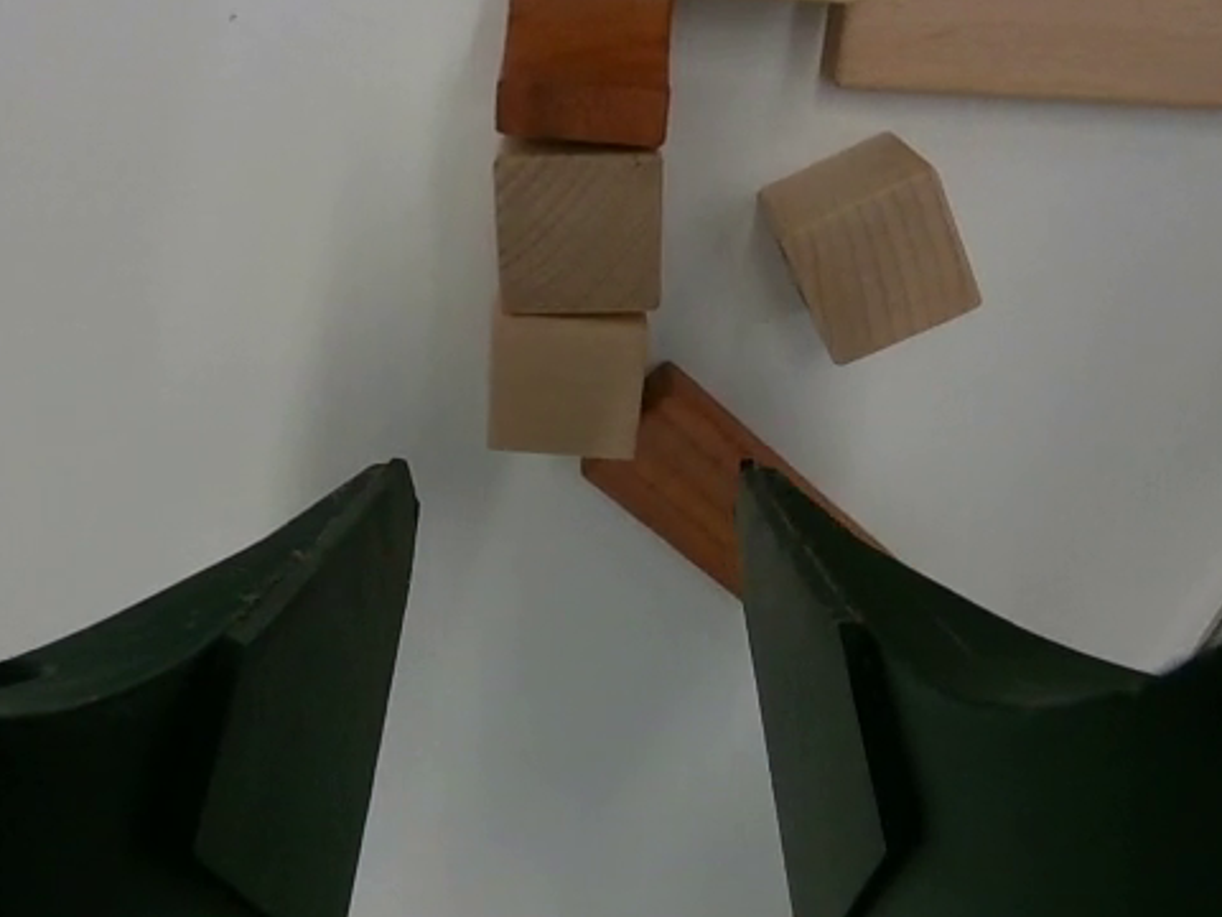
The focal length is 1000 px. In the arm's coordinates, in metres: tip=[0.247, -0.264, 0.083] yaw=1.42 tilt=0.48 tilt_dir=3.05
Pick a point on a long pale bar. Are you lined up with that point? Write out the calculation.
Long pale bar: pixel (1085, 14)
Going straight down, the gripper lands at: (585, 369)
Error right in the picture ≈ 0.090 m
Error up in the picture ≈ 0.064 m
Picture right, in the arm's axes = (cos(yaw), sin(yaw)) = (cos(1.42), sin(1.42)) = (0.150, 0.989)
Picture up, in the arm's axes = (-sin(yaw), cos(yaw)) = (-0.989, 0.150)
Move = error right × picture right + error up × picture up = 0.090 × (0.150, 0.989) + 0.064 × (-0.989, 0.150) = (-0.050, 0.099) m
Target = tip + move = (0.247, -0.264) + (-0.050, 0.099) = (0.197, -0.165) m
Length of the move = √((-0.050)² + 0.099²) = 0.111 m
Lined up (within 0.02 m)? 0.111 ≥ 0.02, so no
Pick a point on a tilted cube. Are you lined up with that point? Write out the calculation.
Tilted cube: pixel (871, 248)
Going straight down, the gripper lands at: (585, 369)
Error right in the picture ≈ 0.053 m
Error up in the picture ≈ 0.024 m
Picture right, in the arm's axes = (cos(yaw), sin(yaw)) = (cos(1.42), sin(1.42)) = (0.150, 0.989)
Picture up, in the arm's axes = (-sin(yaw), cos(yaw)) = (-0.989, 0.150)
Move = error right × picture right + error up × picture up = 0.053 × (0.150, 0.989) + 0.024 × (-0.989, 0.150) = (-0.016, 0.056) m
Target = tip + move = (0.247, -0.264) + (-0.016, 0.056) = (0.231, -0.208) m
Length of the move = √((-0.016)² + 0.056²) = 0.058 m
Lined up (within 0.02 m)? 0.058 ≥ 0.02, so no
